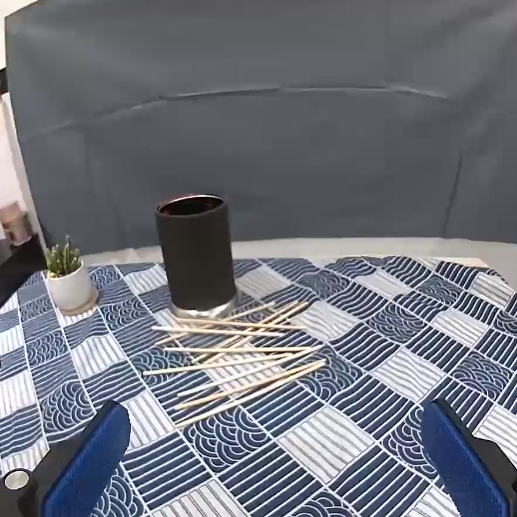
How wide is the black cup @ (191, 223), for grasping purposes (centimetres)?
9.9 cm.
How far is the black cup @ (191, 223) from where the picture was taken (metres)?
0.459 m.
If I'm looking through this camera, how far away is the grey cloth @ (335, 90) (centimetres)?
56.1 cm.
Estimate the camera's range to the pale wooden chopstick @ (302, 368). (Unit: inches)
17.0 in.
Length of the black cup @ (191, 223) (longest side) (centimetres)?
18.7 cm.
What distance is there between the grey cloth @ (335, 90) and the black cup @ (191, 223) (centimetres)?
36.9 cm.
